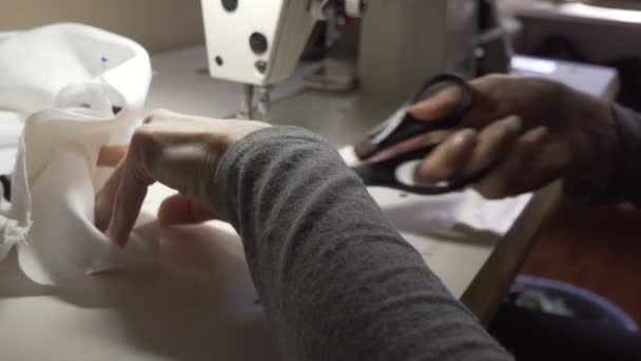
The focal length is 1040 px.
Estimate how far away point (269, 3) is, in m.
0.778
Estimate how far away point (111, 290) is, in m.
0.650
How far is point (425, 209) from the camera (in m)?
0.790
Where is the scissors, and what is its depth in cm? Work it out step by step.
Location: (412, 130)
Opposite edges: (371, 185), (467, 83)
Apparent span = √((467 - 371)² + (185 - 83)²) = 140 px
Real span ≈ 10.5 cm
Depth = focal length · real span / apparent span = 1040 · 10.5 / 140 = 78.0 cm
